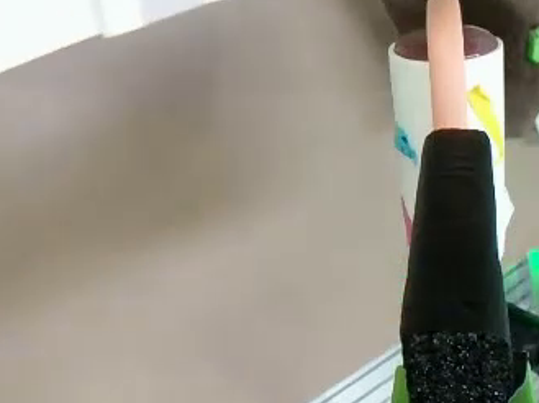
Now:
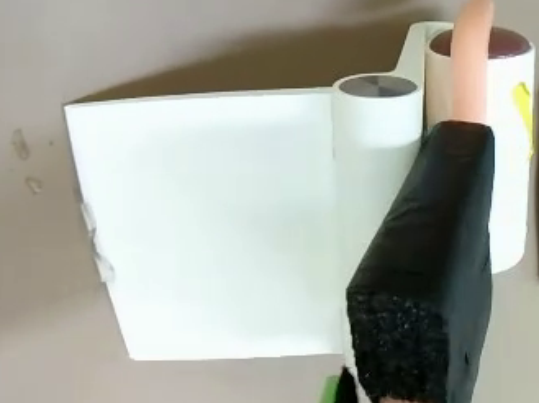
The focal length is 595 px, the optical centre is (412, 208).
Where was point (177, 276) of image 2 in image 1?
out of view
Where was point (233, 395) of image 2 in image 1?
[76, 125]
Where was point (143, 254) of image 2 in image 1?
out of view
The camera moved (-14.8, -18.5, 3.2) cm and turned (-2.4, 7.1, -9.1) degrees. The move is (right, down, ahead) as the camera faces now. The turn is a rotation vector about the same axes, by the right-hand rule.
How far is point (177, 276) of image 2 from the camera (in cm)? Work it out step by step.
In image 1: out of view, so can't triangulate
Estimated depth: about 19.3 cm
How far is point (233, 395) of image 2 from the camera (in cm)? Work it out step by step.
In image 1: (76, 125)
Lens distortion: too large to triangulate
Estimated depth: about 26.0 cm
